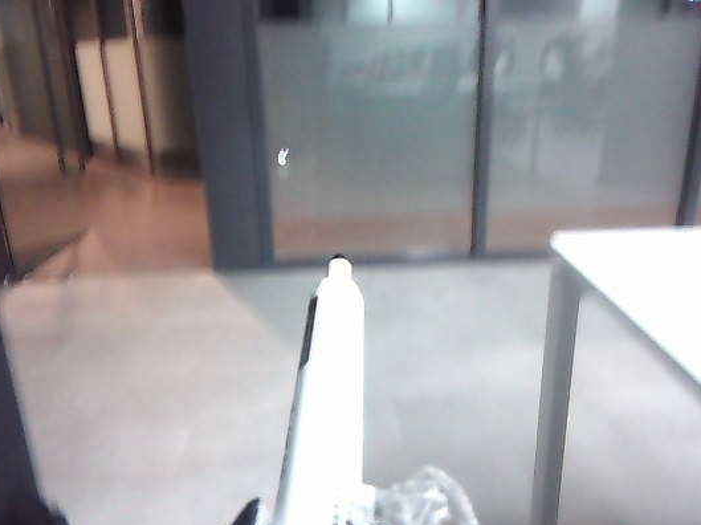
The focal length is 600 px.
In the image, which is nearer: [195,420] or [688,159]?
[195,420]

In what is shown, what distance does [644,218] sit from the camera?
256.0 cm

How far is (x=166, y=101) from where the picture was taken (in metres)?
2.513

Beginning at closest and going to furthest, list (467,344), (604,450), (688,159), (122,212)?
(604,450)
(467,344)
(688,159)
(122,212)

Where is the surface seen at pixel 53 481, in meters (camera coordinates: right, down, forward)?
(-0.671, 0.497, 1.387)

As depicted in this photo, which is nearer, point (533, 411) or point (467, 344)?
point (533, 411)

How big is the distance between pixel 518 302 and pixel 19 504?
89.23 inches

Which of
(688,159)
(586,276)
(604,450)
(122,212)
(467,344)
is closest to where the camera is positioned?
(586,276)

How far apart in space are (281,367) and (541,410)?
101.5 centimetres

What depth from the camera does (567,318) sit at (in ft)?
2.896

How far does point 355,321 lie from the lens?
0.147 meters

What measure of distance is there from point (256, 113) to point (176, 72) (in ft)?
1.408

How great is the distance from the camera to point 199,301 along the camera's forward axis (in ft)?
7.530

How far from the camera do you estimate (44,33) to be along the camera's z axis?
8.105 feet

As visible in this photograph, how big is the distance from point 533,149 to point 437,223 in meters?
0.483

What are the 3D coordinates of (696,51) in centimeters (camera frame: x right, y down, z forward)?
(134.4, -82.2, 232.2)

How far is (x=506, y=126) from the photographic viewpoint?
7.815 feet

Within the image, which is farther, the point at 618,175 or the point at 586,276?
the point at 618,175

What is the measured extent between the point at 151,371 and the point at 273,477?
63.3cm

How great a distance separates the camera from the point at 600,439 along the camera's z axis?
1577 mm

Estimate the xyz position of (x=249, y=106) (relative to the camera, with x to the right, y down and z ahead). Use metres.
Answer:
(-0.373, -0.578, 2.268)

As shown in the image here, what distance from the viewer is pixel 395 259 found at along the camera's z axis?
2.550m

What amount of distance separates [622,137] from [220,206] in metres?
1.636
